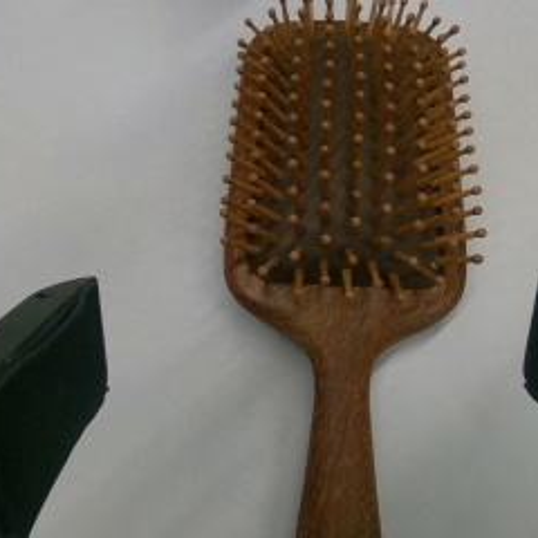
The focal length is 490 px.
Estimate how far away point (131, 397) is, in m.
0.164
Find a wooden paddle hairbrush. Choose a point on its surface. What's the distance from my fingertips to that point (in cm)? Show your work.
Where the fingertips would meet: at (306, 301), depth ≈ 11.4 cm
Wooden paddle hairbrush: at (346, 225), depth ≈ 15.8 cm
Forward = object depth − fingertip depth = 15.8 − 11.4 = 4.4 cm
Right of the fingertips ≈ 1.7 cm
Down from the fingertips ≈ -2.2 cm
Distance = √(forward² + right² + down²) = √(4.4² + 1.7² + (-2.2)²) = 5.2 cm
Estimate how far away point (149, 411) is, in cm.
16.3
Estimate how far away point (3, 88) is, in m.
0.212
